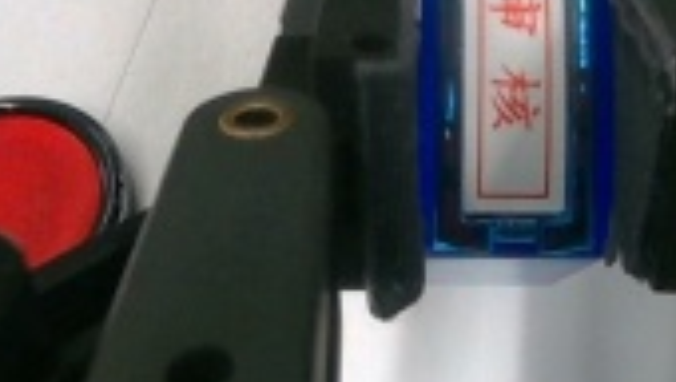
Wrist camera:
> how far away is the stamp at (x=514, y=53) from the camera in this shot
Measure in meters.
0.099
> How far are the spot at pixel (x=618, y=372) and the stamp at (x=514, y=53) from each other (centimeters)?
15.8
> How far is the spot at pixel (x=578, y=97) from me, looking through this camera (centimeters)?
9.8
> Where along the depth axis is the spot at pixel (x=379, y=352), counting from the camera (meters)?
0.238
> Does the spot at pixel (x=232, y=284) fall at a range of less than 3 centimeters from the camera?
No
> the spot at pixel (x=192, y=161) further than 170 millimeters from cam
No
